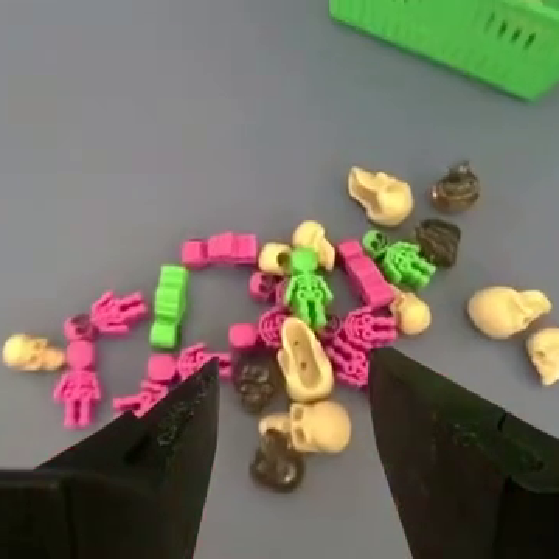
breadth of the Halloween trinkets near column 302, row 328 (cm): 1.8
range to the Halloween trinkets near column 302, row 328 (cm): 19.6
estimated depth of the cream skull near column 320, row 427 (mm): 189
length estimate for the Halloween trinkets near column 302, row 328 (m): 0.033
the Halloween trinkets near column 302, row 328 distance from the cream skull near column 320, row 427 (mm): 38
